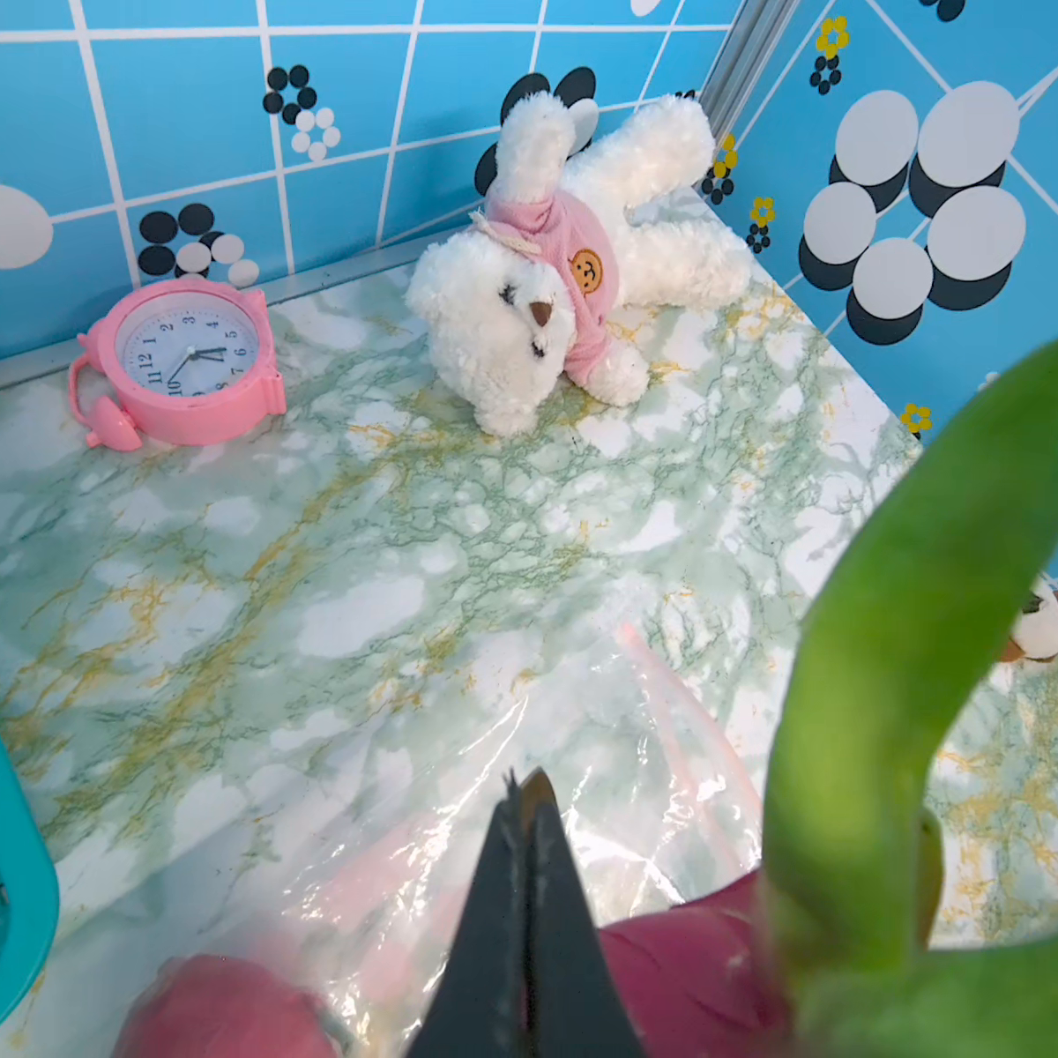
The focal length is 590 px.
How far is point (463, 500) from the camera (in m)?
0.441
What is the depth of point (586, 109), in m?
0.576
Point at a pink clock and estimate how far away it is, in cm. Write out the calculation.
Location: (182, 343)
Edges: (158, 283), (185, 445)
Apparent size = √((185 - 158)² + (445 - 283)²) = 164 px
Physical size ≈ 10.5 cm
Depth = focal length × physical size / apparent size = 590 × 10.5 / 164 = 37.8 cm
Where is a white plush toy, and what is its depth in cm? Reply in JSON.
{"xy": [517, 288], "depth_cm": 41.0}
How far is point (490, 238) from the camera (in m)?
0.423
